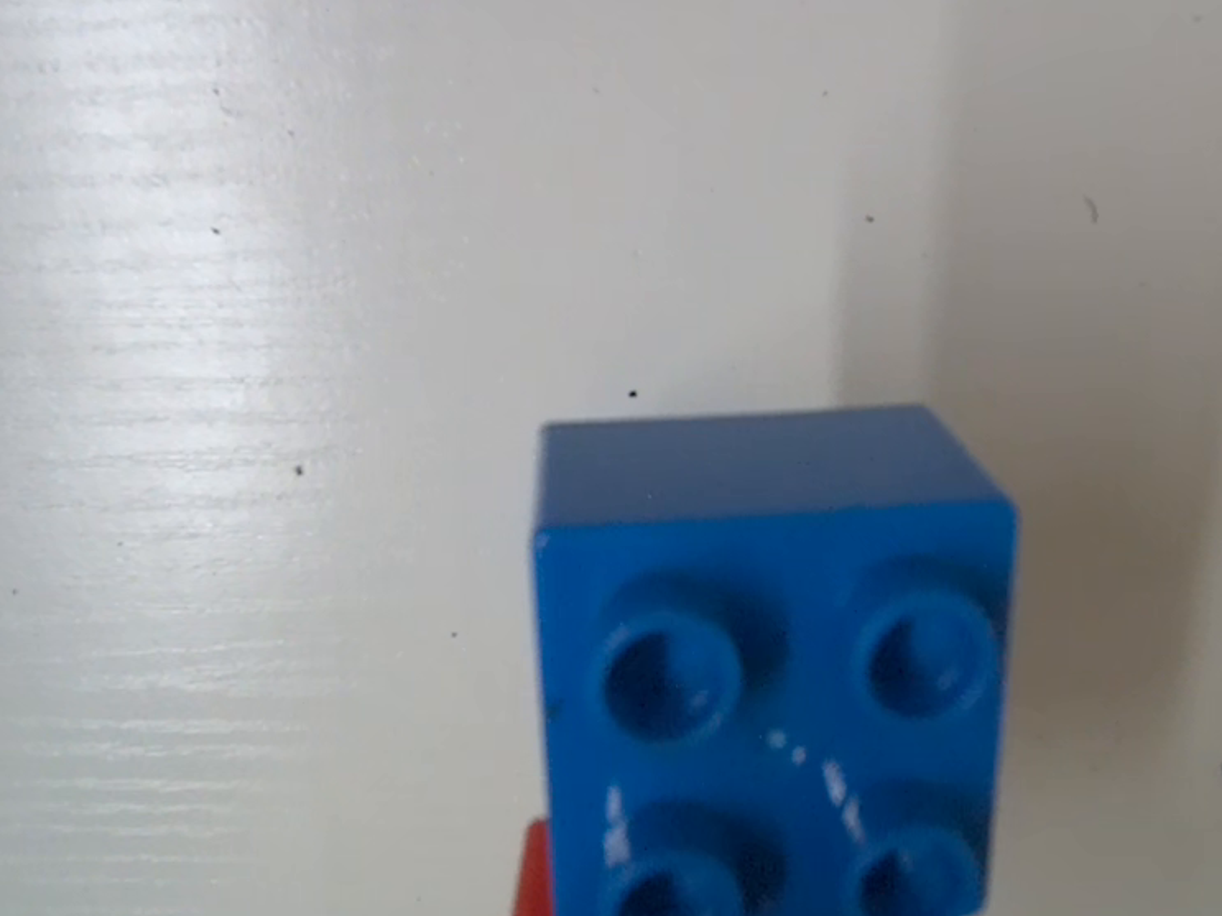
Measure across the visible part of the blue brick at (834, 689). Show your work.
Real span ≈ 3.0 cm
Edges: (542, 704), (1002, 681)
Span in the image = √((1002 - 542)² + (704 - 681)²) = 461 px
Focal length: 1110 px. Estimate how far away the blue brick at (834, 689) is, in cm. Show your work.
Distance from the camera = focal length · real span / span in the image = 1110 · 3.0 / 461 = 7.2 cm
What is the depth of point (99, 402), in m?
0.167
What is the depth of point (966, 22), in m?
0.154
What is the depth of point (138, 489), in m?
0.171
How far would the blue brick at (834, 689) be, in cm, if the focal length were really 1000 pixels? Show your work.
Distance from the camera = focal length · real span / span in the image = 1000 · 3.0 / 461 = 6.5 cm
